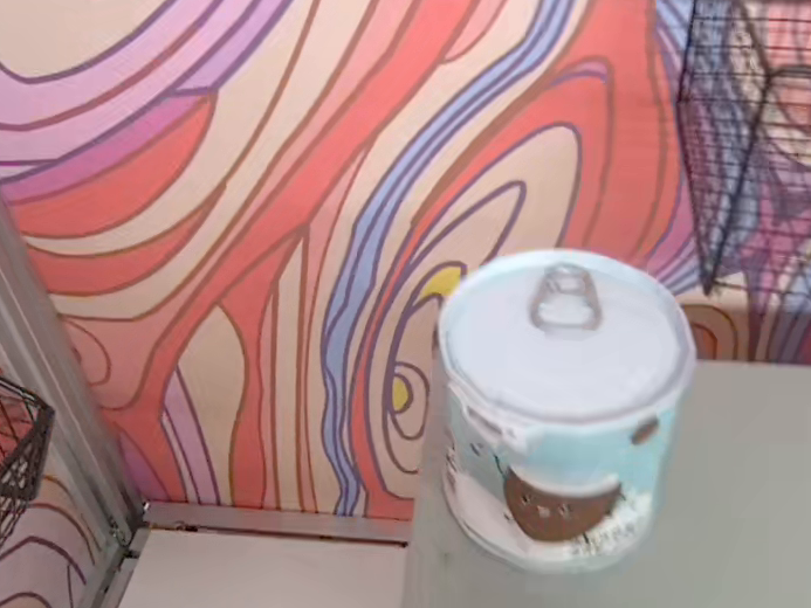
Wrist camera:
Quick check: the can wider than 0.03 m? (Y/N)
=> Y
